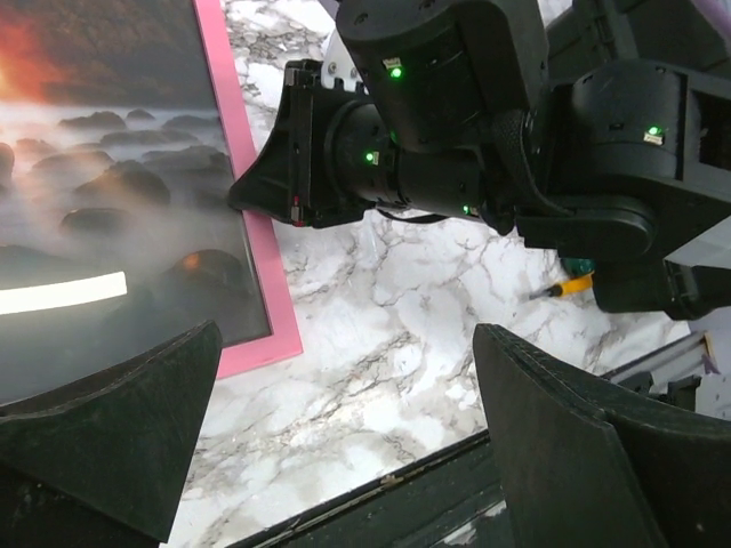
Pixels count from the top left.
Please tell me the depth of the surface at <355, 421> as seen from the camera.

38.7 cm

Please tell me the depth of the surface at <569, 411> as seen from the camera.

8.0 cm

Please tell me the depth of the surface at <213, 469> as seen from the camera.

32.0 cm

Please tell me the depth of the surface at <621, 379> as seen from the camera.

60.6 cm

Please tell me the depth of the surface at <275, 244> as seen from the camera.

36.4 cm

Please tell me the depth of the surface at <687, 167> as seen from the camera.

17.3 cm

